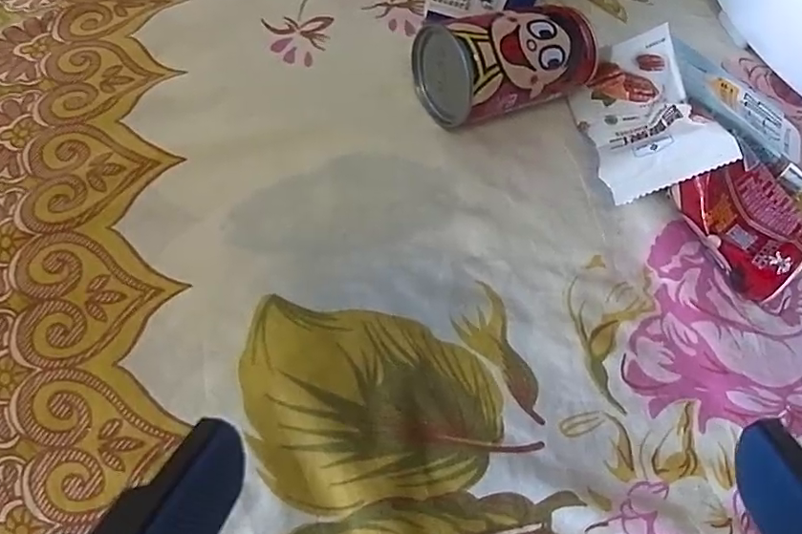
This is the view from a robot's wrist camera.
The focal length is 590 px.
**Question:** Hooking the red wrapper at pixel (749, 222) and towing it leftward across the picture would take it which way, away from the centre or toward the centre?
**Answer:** toward the centre

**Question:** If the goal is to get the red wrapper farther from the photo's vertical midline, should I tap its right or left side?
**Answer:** left

